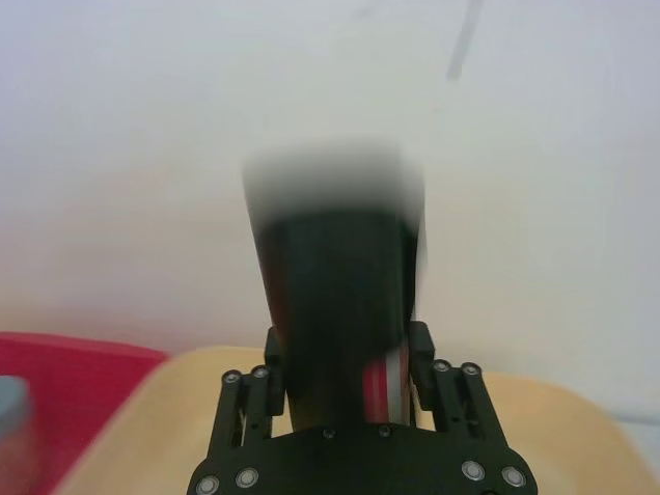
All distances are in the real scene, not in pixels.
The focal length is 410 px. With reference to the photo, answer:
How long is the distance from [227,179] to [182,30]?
12.3 centimetres

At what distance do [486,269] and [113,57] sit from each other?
14.59 inches

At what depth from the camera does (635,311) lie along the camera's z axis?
0.376 meters

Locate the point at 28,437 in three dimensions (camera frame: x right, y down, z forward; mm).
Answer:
(-227, 143, 305)

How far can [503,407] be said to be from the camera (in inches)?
14.20

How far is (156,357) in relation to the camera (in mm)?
355

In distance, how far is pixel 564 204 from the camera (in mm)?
346

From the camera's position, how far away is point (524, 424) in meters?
0.360

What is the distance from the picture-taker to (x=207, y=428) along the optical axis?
369 mm

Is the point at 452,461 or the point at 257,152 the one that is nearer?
the point at 452,461

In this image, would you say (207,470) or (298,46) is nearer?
(207,470)

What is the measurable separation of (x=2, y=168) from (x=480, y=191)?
1.446 feet

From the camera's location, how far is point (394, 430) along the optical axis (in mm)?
112

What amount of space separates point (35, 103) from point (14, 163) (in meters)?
0.065

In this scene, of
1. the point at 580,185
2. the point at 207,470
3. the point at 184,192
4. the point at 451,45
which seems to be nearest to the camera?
the point at 207,470

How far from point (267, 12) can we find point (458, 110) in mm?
168

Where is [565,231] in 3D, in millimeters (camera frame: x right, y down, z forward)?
(204, -14, 354)

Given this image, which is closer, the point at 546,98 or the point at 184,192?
the point at 546,98

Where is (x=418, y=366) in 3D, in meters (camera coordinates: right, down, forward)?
(0.033, 0.044, 0.151)

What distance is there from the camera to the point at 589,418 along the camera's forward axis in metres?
0.324

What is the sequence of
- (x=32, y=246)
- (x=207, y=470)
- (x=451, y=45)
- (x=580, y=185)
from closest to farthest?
(x=207, y=470), (x=451, y=45), (x=580, y=185), (x=32, y=246)

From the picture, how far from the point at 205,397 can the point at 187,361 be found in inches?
1.71

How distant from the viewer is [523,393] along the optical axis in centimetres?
35.3
